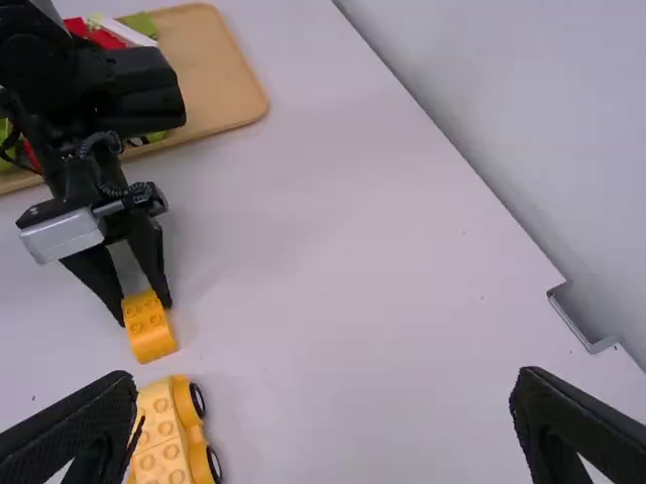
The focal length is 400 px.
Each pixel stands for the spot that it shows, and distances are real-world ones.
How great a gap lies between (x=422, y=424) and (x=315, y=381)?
0.091m

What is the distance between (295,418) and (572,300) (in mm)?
285

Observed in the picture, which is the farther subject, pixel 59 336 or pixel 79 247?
pixel 59 336

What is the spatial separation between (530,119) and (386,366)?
281 millimetres

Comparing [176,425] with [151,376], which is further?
[151,376]

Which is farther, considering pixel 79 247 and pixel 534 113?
pixel 534 113

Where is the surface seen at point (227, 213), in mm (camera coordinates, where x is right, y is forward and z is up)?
(-100, 408, 35)

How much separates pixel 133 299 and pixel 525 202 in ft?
1.334

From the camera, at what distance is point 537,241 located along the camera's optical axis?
0.426 meters

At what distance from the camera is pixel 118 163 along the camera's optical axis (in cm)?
31.6

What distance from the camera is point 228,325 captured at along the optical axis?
1.141 ft

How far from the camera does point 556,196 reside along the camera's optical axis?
392 millimetres

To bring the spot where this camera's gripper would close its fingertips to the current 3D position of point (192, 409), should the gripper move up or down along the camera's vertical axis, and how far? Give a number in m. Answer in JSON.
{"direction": "down", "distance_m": 0.083}

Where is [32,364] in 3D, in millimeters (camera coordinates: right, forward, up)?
(-242, 325, -98)

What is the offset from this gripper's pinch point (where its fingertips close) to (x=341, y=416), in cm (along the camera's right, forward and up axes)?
(1.3, 21.8, -10.0)

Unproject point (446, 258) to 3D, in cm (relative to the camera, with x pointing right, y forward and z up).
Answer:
(12.1, 39.2, -1.2)

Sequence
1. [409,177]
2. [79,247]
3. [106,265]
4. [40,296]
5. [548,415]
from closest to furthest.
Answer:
[548,415] < [79,247] < [106,265] < [40,296] < [409,177]

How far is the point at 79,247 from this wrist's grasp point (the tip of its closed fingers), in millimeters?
228

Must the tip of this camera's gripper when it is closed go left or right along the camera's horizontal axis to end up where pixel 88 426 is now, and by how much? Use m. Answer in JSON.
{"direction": "left", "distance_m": 0.047}

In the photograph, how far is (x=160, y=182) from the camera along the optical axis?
42.6 centimetres

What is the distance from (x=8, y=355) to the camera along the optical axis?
1.074 ft

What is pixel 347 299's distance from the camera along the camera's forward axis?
365 mm

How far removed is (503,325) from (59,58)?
0.403 meters

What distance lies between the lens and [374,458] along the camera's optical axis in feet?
0.980

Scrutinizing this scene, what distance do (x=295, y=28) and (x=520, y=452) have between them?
590 mm

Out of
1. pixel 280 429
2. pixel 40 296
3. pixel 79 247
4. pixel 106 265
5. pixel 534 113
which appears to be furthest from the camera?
pixel 534 113

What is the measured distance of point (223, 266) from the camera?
1.236ft
